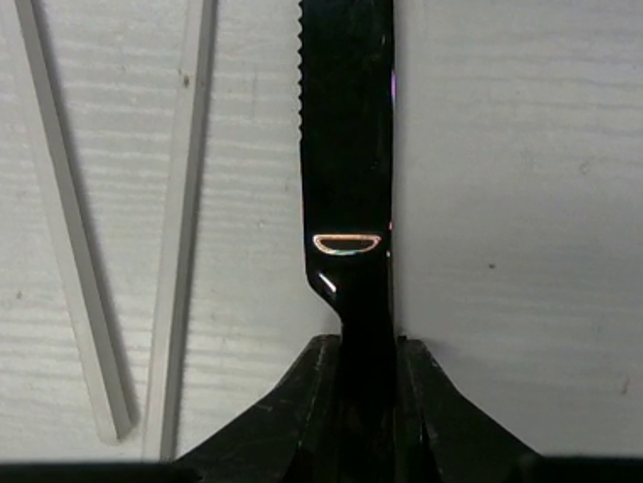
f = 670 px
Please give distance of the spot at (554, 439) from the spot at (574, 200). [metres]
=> 0.056 metres.
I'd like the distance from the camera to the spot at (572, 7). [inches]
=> 5.1 inches.
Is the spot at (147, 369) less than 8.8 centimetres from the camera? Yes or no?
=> No.
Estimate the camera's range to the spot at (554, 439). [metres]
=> 0.150 metres.
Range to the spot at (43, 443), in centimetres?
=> 16.0 centimetres.
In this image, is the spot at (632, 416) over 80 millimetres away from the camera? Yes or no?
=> Yes.
